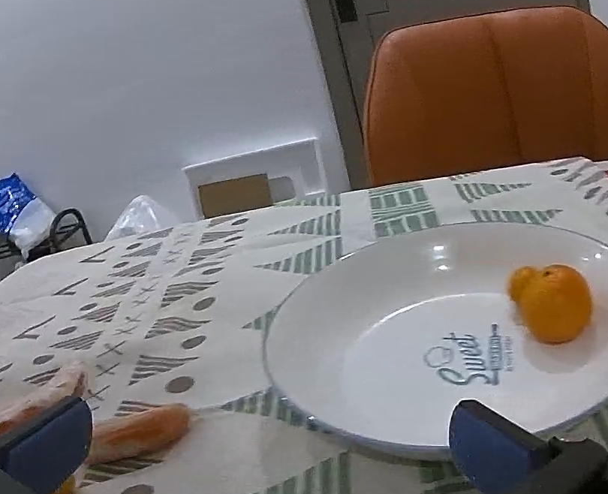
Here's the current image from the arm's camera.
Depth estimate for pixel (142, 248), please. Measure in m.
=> 0.598 metres.
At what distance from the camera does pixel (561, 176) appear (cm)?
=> 49.8 centimetres.
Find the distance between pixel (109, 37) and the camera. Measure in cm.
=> 171.2 centimetres.
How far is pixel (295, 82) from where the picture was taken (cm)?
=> 171.5 centimetres.
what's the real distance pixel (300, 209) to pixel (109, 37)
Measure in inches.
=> 57.5 inches.
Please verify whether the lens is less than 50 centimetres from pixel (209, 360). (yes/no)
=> Yes.
